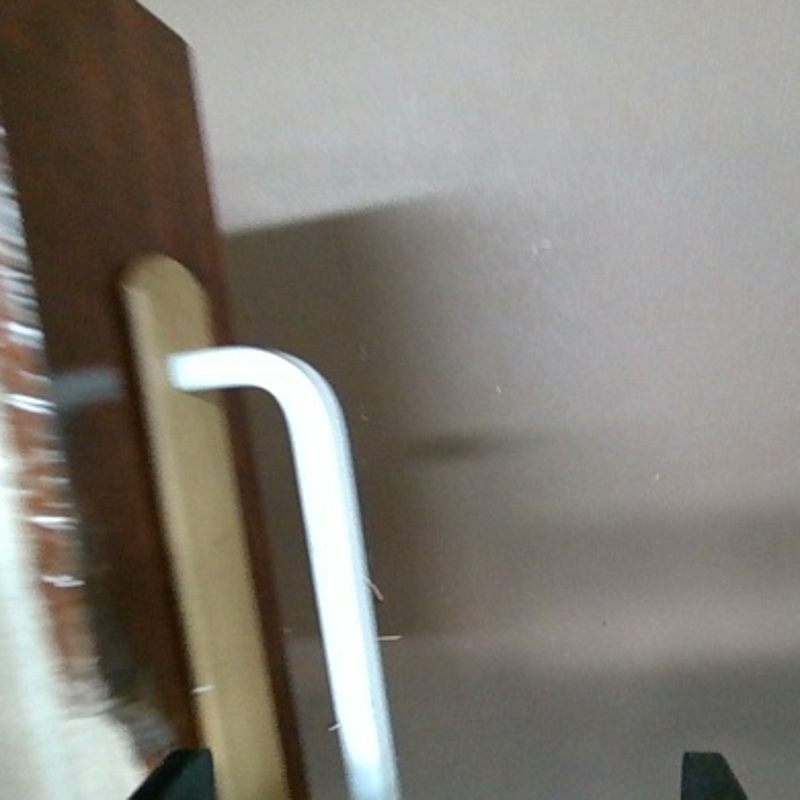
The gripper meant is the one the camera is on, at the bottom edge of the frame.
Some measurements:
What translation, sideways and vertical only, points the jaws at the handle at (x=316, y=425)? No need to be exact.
The gripper is lined up with the handle at (x=316, y=425) once it moves 1 inch to the left and 3 inches up.
